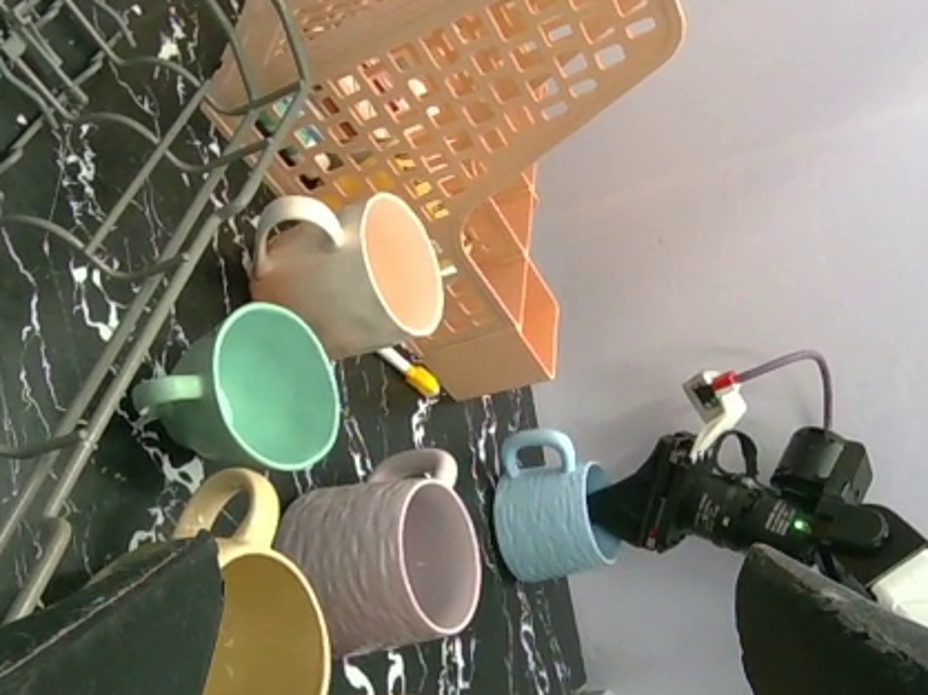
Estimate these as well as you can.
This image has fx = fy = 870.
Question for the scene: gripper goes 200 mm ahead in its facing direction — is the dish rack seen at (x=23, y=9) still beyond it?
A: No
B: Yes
B
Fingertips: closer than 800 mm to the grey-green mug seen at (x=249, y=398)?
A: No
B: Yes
B
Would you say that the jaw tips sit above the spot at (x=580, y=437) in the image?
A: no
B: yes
A
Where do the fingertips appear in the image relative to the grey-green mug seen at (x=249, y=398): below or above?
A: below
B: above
A
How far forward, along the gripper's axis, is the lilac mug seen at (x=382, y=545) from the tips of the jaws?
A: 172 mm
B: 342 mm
A
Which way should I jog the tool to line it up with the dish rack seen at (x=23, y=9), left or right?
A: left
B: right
A
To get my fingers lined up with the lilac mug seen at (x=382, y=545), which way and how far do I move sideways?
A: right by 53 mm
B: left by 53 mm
B
